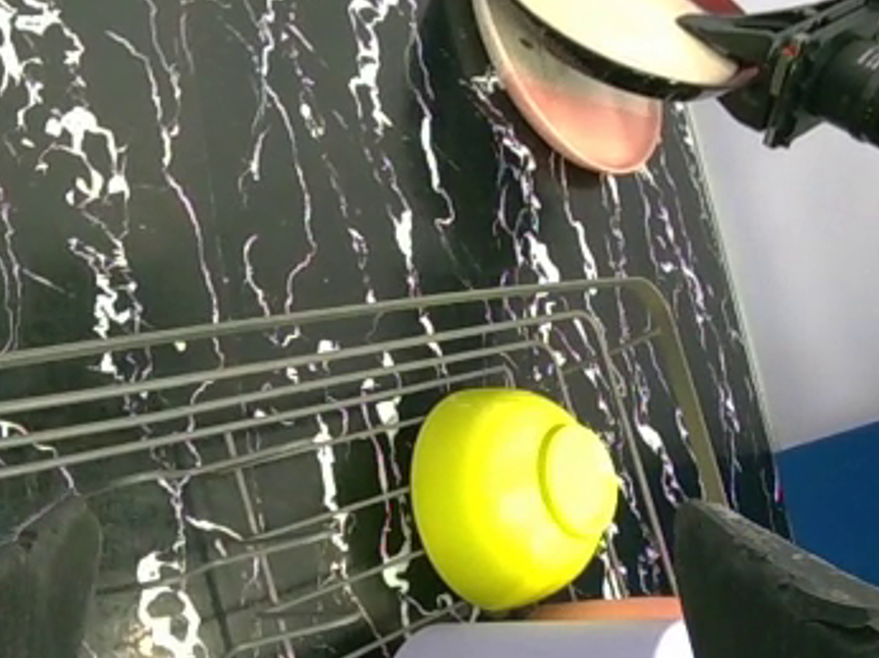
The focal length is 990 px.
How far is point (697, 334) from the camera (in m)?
0.76
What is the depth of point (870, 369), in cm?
83.0
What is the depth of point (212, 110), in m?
0.47
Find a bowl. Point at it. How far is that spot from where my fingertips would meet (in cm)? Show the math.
Where the fingertips would meet: pixel (389, 519), depth ≈ 14.9 cm
Bowl: pixel (514, 483), depth ≈ 44.5 cm
Forward = object depth - fingertip depth = 44.5 - 14.9 = 29.6 cm
Right of the fingertips ≈ 5.2 cm
Down from the fingertips ≈ 2.3 cm
Distance = √(forward² + right² + down²) = √(29.6² + 5.2² + 2.3²) = 30.1 cm
